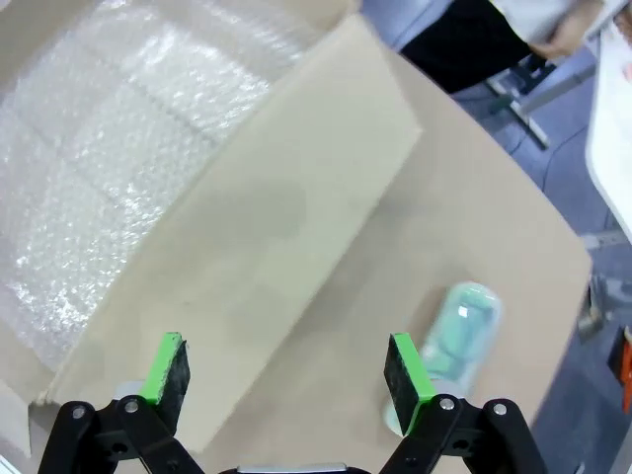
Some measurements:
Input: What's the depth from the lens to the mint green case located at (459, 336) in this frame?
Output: Approximately 309mm.
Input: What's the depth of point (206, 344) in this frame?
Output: Approximately 223mm.
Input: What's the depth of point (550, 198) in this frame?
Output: Approximately 1537mm.
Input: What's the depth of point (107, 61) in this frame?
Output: Approximately 268mm.
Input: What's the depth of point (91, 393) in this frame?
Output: Approximately 173mm.
